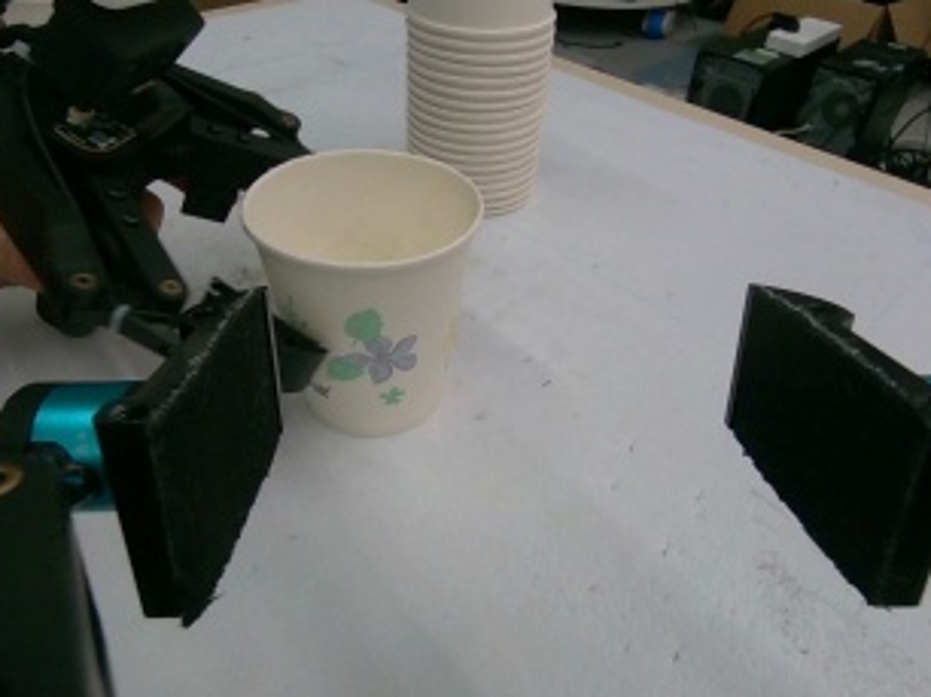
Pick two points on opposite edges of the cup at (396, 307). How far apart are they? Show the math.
True size ≈ 9.5 cm
Endpoints: (341, 153), (434, 410)
Size in pixels = √((434 - 341)² + (410 - 153)²) = 273 px
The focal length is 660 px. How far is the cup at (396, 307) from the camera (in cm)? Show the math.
Distance from the camera = focal length × true size / size in pixels = 660 × 9.5 / 273 = 23.0 cm
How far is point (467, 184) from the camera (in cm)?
21.5
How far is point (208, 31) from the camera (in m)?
0.565
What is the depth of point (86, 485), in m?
0.078
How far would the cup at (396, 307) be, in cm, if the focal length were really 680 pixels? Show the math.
Distance from the camera = focal length × true size / size in pixels = 680 × 9.5 / 273 = 23.7 cm
